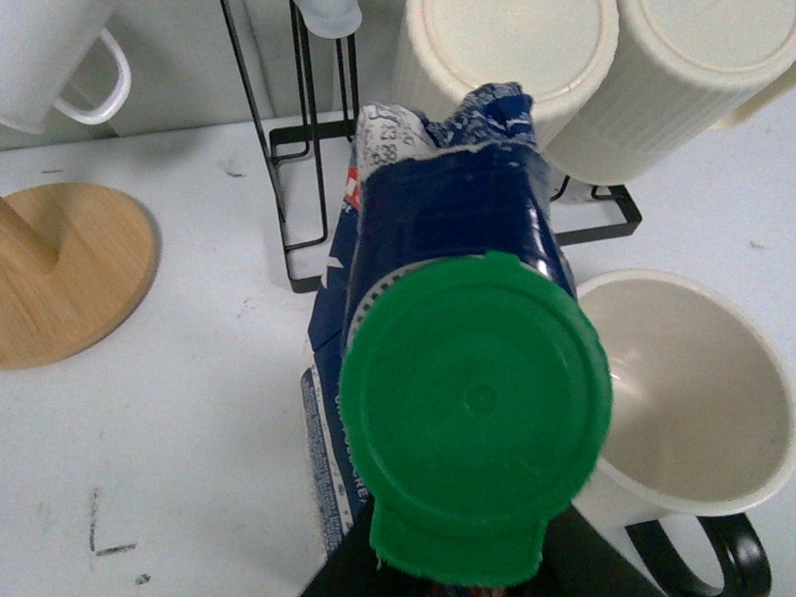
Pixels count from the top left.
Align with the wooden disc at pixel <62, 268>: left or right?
Left, as far as I can tell.
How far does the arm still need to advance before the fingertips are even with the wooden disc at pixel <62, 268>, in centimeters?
Approximately 17.7 cm.
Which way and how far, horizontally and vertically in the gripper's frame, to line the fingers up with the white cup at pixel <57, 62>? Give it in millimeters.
Shift 149 mm left and 55 mm up.
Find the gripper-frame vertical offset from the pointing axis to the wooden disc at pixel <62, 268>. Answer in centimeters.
The gripper should go 5.2 cm down.
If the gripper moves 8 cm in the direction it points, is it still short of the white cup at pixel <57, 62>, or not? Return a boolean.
True
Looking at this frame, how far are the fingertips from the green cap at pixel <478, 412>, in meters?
Close to 0.045 m.
